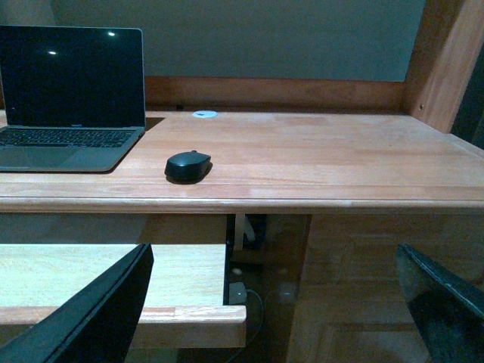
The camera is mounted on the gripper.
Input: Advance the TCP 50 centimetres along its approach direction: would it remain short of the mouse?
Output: no
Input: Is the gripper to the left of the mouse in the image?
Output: no
